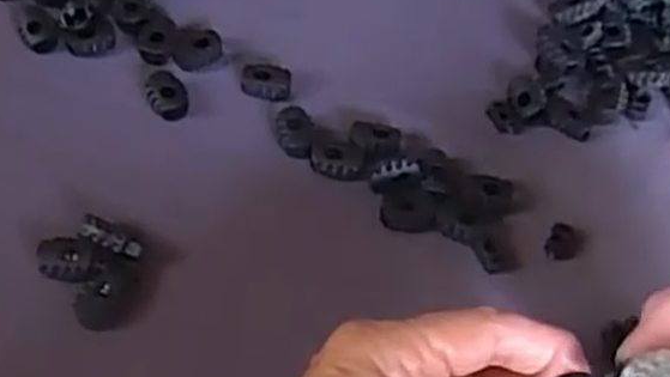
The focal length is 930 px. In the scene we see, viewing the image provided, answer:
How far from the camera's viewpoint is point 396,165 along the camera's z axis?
1.270ft

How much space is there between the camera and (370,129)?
399 millimetres

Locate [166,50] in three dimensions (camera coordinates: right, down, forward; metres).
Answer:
(-0.077, -0.063, 0.419)

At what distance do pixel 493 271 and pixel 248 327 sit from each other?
103 mm

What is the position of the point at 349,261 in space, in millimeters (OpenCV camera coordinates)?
(6, 30, 384)

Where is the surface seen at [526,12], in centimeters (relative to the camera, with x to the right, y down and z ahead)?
(9.5, -8.7, 46.3)

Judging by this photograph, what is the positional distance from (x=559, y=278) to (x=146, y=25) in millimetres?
215

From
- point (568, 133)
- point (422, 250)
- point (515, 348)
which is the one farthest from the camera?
point (568, 133)

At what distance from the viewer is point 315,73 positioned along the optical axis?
429 mm

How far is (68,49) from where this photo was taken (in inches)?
16.46

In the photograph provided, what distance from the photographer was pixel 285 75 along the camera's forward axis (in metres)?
0.414

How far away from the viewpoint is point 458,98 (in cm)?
42.9

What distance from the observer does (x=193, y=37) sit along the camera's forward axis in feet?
1.381

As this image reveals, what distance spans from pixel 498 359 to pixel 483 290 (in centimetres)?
8.2

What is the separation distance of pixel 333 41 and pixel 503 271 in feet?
0.463

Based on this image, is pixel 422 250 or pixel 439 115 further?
pixel 439 115

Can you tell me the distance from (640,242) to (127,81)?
0.763ft

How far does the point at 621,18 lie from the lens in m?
0.452

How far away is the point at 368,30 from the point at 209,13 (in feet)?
0.254

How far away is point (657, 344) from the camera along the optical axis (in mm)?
278

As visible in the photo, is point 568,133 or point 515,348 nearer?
point 515,348

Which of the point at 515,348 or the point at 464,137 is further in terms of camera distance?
the point at 464,137

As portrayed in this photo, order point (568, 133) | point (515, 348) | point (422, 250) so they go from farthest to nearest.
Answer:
point (568, 133), point (422, 250), point (515, 348)
